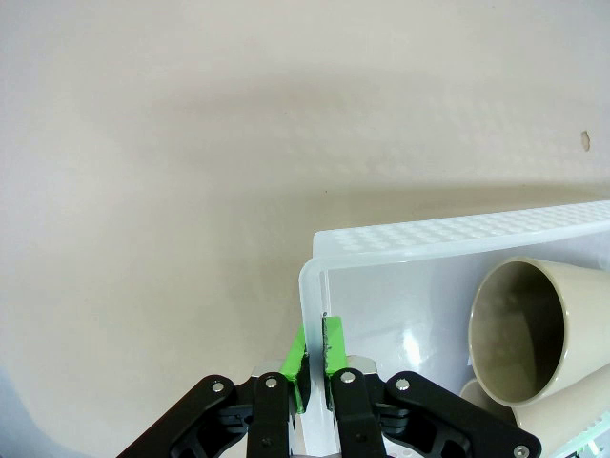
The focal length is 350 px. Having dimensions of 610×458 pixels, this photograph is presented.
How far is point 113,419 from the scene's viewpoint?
282 mm

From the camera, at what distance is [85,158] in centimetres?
20.6

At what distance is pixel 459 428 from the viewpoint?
0.073 m

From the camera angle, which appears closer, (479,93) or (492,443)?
(492,443)

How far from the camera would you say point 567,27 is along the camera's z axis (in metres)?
0.164

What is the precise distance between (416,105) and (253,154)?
0.103 meters

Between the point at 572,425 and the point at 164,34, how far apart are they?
0.359 m

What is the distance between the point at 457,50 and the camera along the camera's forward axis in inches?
7.03

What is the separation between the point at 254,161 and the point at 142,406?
248 millimetres

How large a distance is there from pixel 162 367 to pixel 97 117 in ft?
0.654

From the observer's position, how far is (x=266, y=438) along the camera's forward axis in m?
0.074

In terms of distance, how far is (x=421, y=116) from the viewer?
193 millimetres

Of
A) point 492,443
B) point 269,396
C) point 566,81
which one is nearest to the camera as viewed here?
point 492,443

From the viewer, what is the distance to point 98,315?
0.796ft

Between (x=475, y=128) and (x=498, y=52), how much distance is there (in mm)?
56

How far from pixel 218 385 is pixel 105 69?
0.697 ft

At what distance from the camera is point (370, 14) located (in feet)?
0.576

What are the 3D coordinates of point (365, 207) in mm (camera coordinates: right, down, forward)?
(38, -16, 210)

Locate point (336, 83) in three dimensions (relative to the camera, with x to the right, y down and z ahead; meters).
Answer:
(0.019, -0.088, 0.189)

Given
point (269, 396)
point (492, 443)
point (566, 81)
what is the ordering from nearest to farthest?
point (492, 443) < point (269, 396) < point (566, 81)

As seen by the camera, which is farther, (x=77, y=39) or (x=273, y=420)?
(x=77, y=39)

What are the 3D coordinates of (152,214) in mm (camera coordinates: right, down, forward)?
(-101, -13, 216)

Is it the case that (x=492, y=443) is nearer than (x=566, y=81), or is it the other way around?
(x=492, y=443)
